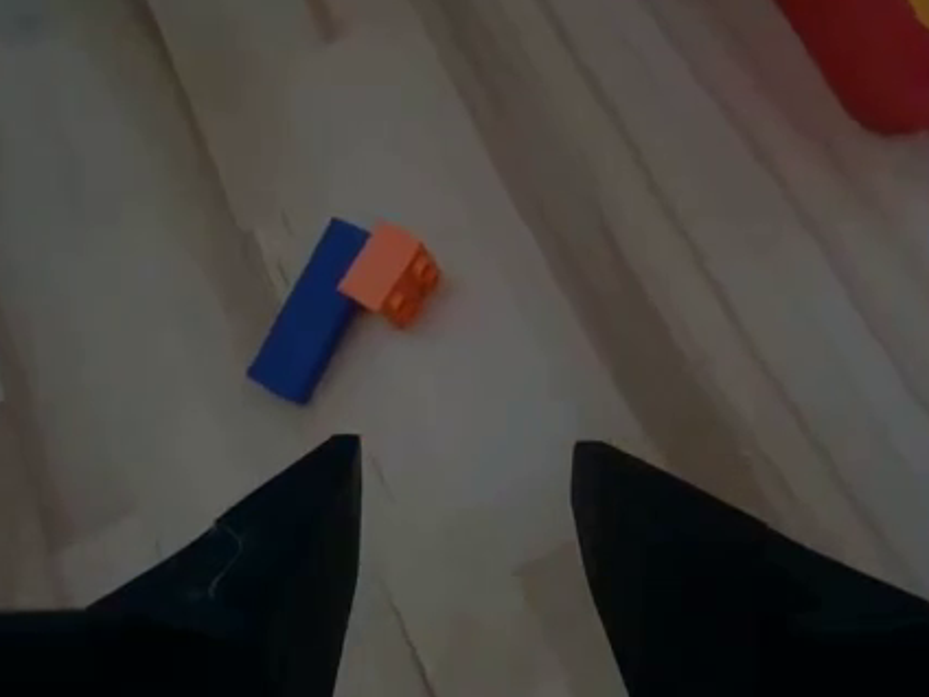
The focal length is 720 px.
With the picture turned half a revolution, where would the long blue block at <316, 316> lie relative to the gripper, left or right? Right
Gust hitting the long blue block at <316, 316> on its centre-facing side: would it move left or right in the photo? Left
